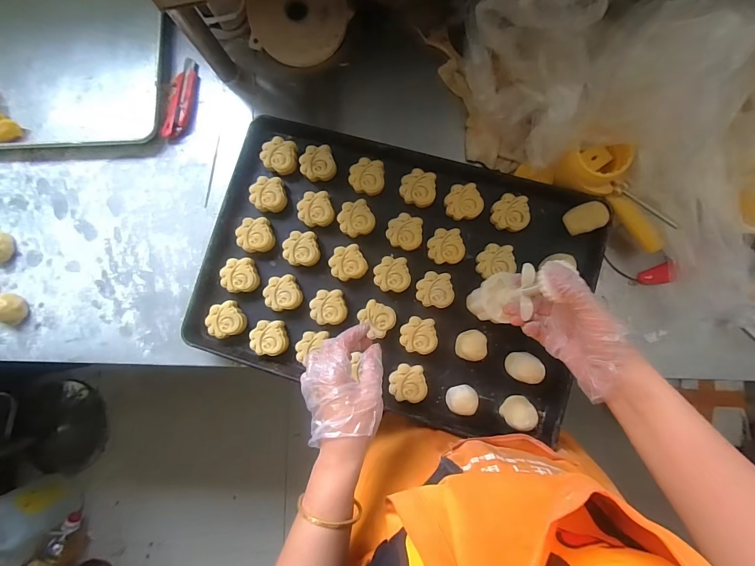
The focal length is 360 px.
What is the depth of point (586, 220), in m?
0.542
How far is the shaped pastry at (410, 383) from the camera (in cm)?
55.0
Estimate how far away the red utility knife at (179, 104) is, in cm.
65.4
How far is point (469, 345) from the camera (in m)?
0.528
